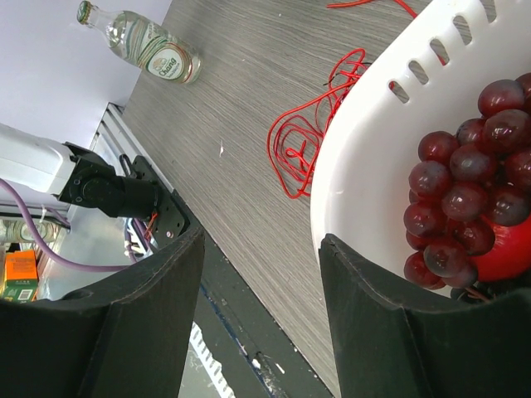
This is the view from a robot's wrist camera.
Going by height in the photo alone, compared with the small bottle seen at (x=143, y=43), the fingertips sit lower.
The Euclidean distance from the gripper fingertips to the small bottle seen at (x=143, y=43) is 397 mm.
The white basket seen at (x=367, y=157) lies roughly 70 mm from the fingertips.
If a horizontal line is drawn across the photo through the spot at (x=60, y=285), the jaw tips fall above it.
